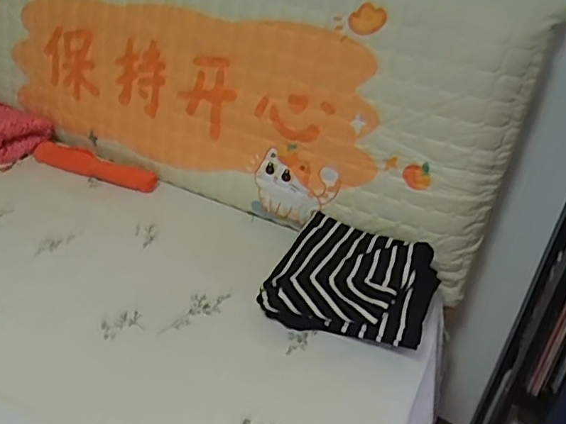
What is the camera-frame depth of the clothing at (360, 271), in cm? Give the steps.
Edges: (259, 290), (421, 336)
Actual size across the view ≈ 32.7 cm
Size in pixels = √((421 − 259)² + (336 − 290)²) = 168 px
Focal length ≈ 540 px
Depth = focal length × actual size ÷ size in pixels = 540 × 32.7 ÷ 168 = 105.1 cm
